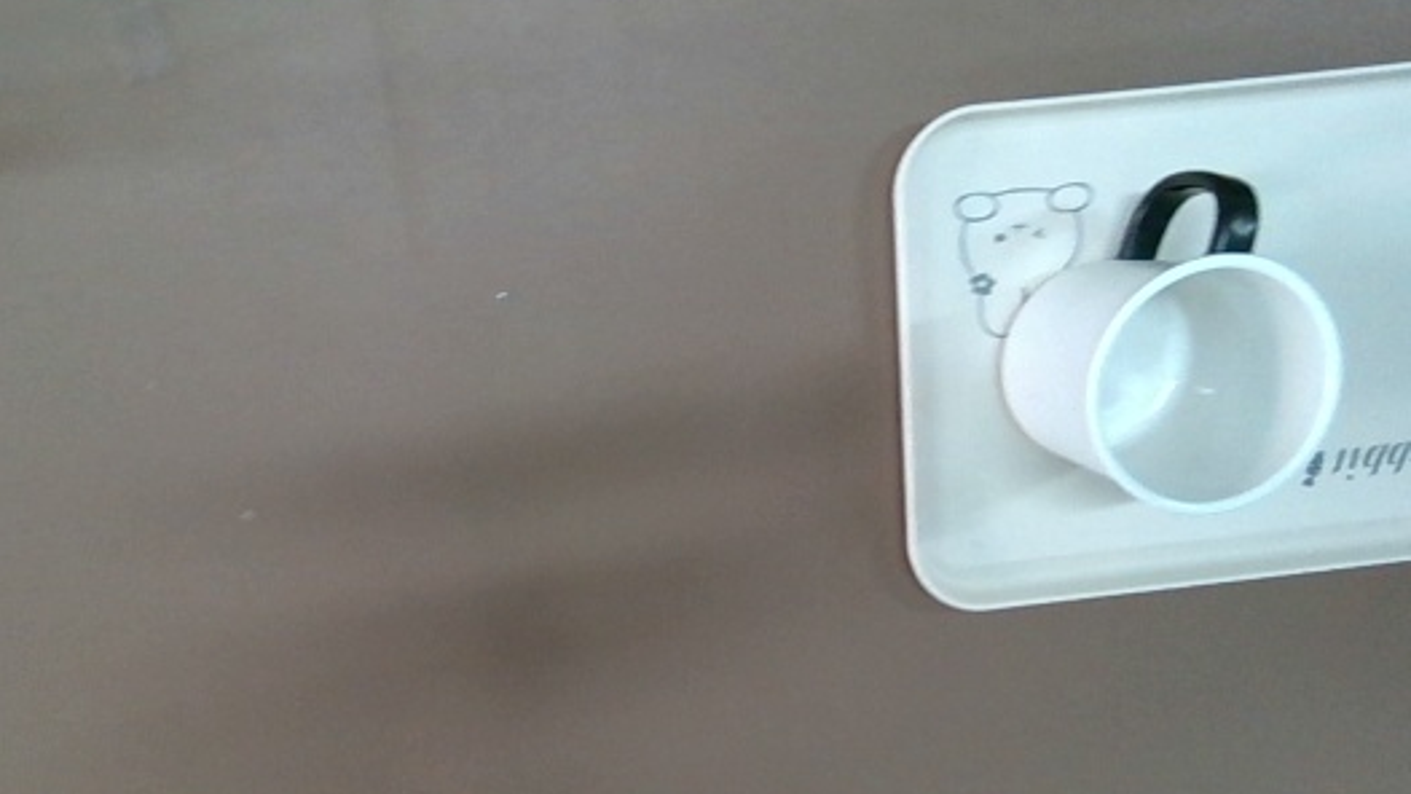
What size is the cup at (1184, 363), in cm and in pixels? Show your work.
Actual size ≈ 11.2 cm
Opposite edges: (1097, 264), (1285, 478)
Apparent size = sqrt((1285 - 1097)^2 + (478 - 264)^2) = 285 px
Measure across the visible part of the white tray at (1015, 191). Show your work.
Actual size ≈ 22.2 cm
Opposite edges: (1138, 93), (1185, 584)
Apparent size = sqrt((1185 - 1138)^2 + (584 - 93)^2) = 493 px
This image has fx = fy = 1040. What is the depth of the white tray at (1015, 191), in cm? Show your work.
Depth = focal length * actual size / apparent size = 1040 * 22.2 / 493 = 46.8 cm
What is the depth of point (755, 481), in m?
0.460
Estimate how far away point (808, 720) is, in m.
0.483
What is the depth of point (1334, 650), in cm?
49.1
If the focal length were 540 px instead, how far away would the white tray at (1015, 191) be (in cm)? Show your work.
Depth = focal length * actual size / apparent size = 540 * 22.2 / 493 = 24.3 cm
